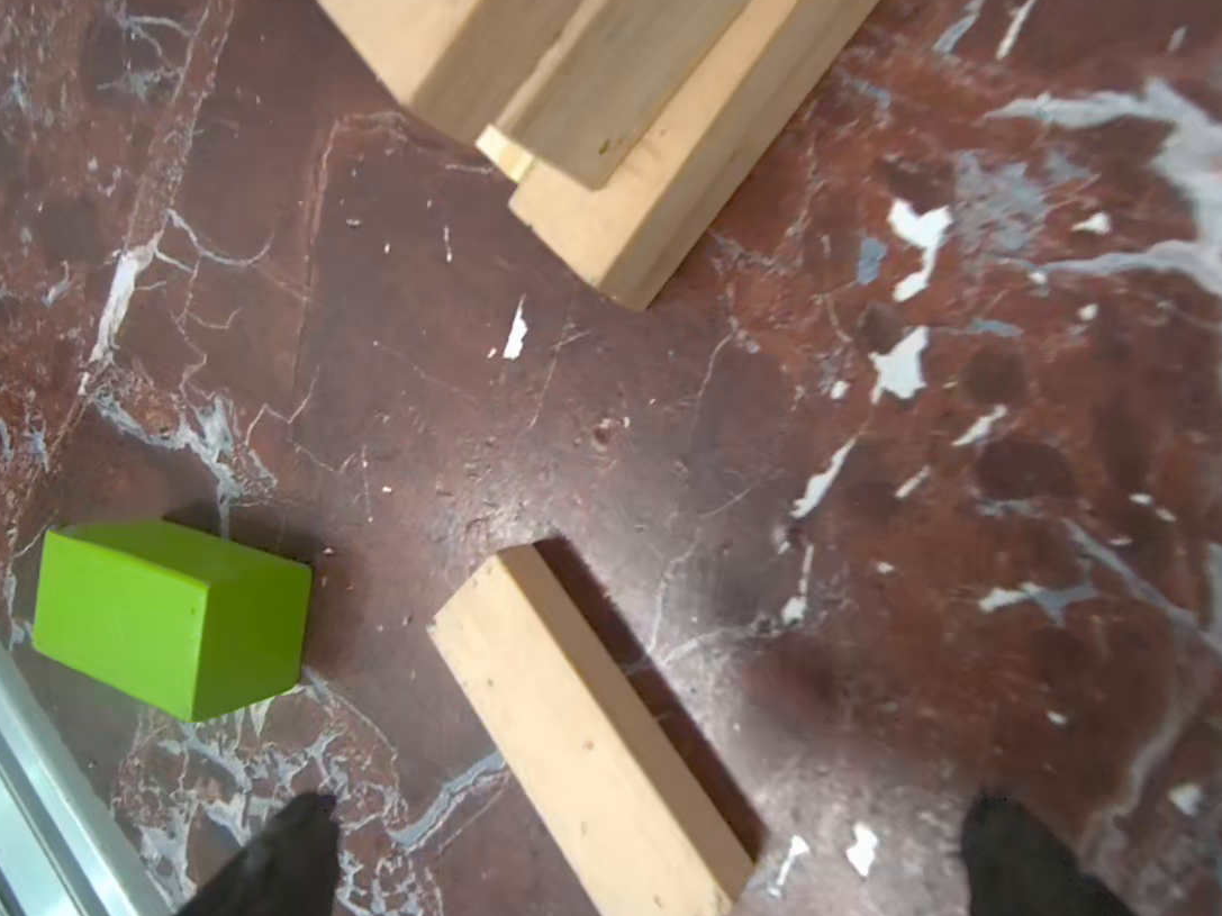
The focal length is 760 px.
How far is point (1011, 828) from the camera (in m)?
0.085
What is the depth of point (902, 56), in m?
0.143
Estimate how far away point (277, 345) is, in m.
0.204
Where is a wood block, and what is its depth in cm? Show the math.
Location: (659, 860)
Edges: (527, 796), (649, 711)
Apparent span = sqrt((649 - 527)^2 + (796 - 711)^2) = 149 px
True span ≈ 2.8 cm
Depth = focal length * true span / apparent span = 760 * 2.8 / 149 = 14.3 cm
